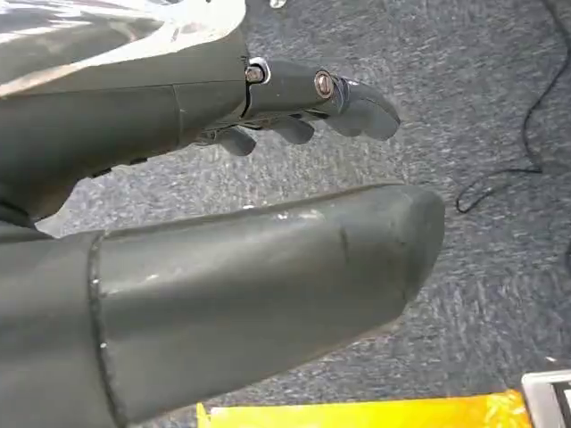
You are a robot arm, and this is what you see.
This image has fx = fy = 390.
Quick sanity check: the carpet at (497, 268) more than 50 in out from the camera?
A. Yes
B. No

B

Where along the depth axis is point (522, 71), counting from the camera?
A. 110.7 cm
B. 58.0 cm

B

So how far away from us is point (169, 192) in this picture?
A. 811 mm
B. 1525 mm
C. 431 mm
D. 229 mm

A

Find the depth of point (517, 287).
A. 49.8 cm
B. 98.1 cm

A

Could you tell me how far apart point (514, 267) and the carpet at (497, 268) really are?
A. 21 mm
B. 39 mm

A

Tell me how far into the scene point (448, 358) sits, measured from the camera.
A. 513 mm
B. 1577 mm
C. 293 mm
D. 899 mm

A

